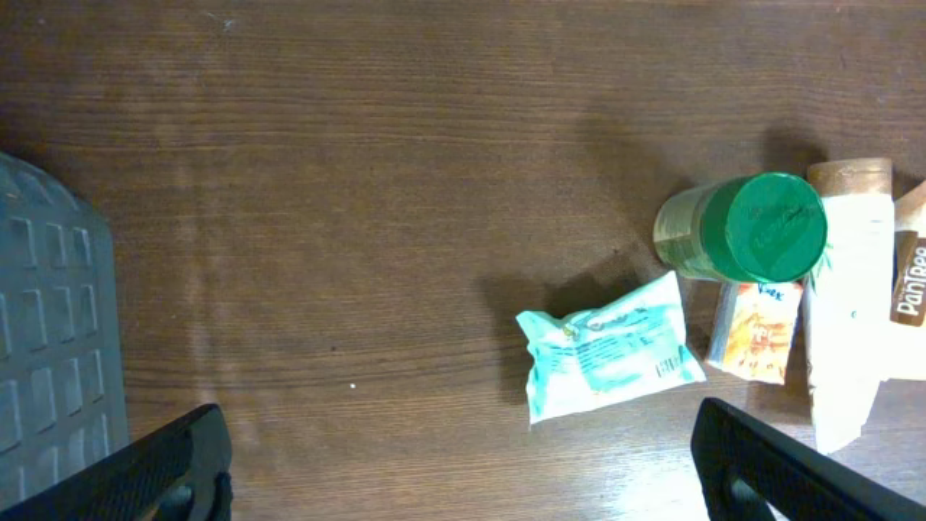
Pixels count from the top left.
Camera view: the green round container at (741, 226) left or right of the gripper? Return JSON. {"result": "right"}
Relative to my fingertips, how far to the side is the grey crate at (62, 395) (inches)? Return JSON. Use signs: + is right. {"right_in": -7.9}
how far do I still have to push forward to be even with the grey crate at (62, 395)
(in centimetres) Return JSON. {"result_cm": 10.7}
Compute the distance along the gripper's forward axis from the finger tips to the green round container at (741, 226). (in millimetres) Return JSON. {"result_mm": 181}
